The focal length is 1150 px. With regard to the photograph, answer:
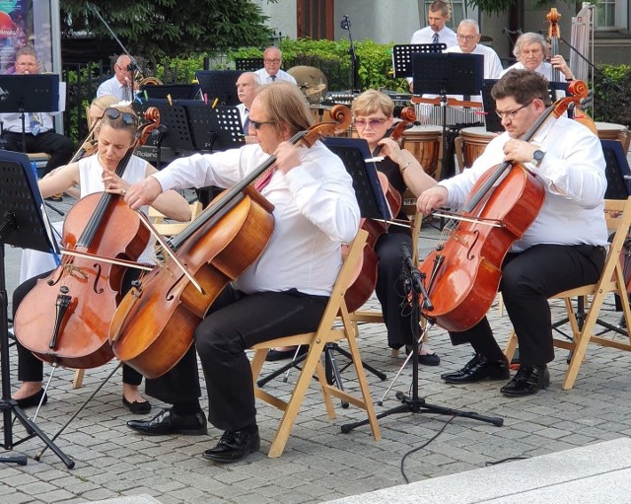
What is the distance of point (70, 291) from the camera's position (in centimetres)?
475

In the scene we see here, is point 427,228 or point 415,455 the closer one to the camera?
point 415,455

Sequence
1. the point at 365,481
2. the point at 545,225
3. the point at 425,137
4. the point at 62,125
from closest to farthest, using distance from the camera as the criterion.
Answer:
the point at 365,481 < the point at 545,225 < the point at 425,137 < the point at 62,125

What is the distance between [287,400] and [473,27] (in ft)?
20.9

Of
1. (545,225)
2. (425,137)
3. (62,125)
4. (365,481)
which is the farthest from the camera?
(62,125)

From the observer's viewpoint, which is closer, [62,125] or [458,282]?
[458,282]

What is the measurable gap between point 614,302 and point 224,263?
379cm

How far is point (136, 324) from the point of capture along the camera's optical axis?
4324 millimetres

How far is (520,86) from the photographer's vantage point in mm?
5254

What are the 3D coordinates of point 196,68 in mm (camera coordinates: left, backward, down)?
(1516, -14664, -2340)

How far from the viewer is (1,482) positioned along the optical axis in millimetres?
4262

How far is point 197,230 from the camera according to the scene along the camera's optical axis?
4332 mm

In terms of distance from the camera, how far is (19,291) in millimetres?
5246

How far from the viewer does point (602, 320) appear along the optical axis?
6816 mm

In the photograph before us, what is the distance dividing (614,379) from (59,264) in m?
2.73

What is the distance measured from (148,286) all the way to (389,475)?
117cm

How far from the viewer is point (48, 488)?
13.8 feet

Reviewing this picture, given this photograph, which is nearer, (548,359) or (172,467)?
(172,467)

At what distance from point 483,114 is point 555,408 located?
479 cm

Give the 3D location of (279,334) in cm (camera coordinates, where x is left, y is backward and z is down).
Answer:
(14, -446, 32)

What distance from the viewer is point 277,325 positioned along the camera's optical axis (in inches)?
174

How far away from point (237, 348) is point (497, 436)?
1208 millimetres

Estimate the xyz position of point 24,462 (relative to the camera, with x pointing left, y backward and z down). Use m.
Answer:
(1.12, -4.43, 0.81)
